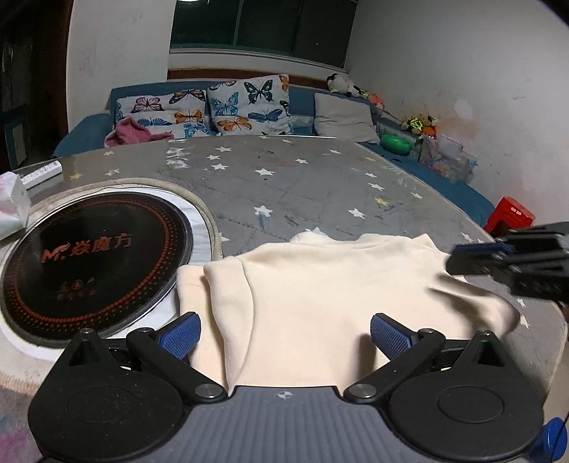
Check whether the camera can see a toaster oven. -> Nope.
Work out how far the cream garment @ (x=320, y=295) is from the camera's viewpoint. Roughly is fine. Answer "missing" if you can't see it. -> 186 mm.
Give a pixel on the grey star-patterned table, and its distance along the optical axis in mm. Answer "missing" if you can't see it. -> (x=284, y=185), 370 mm
